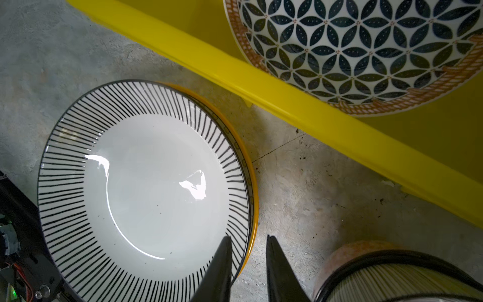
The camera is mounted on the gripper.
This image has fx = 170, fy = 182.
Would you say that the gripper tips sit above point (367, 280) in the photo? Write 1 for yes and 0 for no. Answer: 1.
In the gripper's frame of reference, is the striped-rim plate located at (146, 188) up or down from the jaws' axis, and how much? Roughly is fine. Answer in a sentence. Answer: The gripper's vertical error to the striped-rim plate located at (146, 188), expressed in its own frame, is 3 cm down.
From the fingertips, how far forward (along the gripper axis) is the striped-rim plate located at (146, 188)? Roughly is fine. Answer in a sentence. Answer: The fingertips would draw level with the striped-rim plate located at (146, 188) after a forward move of 8 cm.
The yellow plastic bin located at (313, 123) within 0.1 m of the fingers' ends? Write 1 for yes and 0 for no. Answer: 1
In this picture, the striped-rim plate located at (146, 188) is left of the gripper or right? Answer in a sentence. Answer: From the hand's current position, the striped-rim plate located at (146, 188) is to the left.
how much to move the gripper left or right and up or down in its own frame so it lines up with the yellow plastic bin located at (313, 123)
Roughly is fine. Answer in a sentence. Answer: The in-plane displacement from the gripper axis to the yellow plastic bin located at (313, 123) amounts to 3 cm right and 6 cm up.
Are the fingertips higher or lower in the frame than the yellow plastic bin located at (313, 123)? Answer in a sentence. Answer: In the frame, the fingertips appear lower than the yellow plastic bin located at (313, 123).
